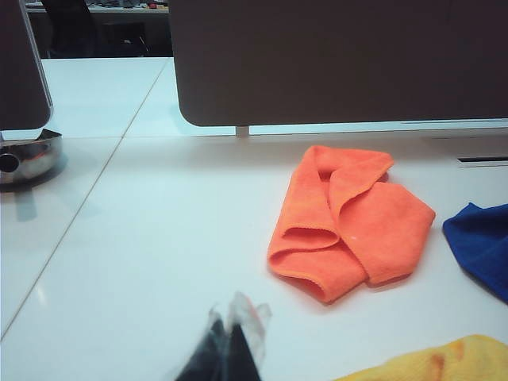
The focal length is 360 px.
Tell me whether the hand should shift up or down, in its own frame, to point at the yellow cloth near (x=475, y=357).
down
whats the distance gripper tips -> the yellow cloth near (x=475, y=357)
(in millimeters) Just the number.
194
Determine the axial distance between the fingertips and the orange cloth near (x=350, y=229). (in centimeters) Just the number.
23.6
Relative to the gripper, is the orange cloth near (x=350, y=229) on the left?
no
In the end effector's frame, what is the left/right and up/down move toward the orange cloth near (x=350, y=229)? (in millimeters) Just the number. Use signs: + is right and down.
(98, 131)
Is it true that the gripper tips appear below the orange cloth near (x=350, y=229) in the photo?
yes
